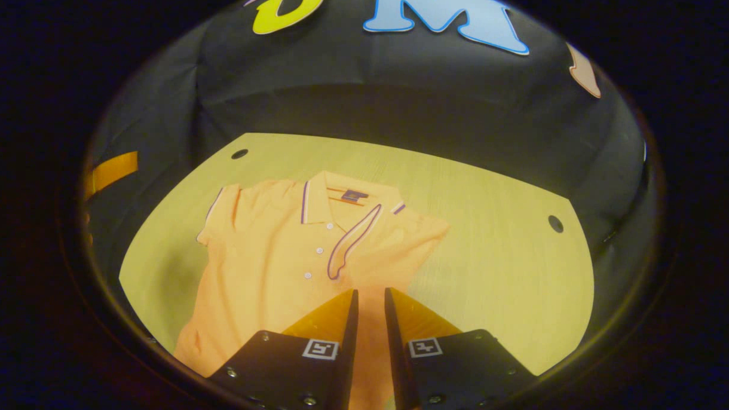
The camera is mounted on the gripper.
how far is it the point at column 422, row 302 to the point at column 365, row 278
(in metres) It comes to 0.079 m.
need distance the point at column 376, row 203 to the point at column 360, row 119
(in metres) Roughly 0.275 m in a straight line.
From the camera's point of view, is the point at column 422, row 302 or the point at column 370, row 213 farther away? The point at column 370, row 213 is more distant.
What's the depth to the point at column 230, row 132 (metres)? It's about 0.621 m away.
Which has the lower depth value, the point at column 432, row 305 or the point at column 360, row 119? The point at column 432, row 305 is in front.
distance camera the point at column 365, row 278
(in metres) 0.217 m.
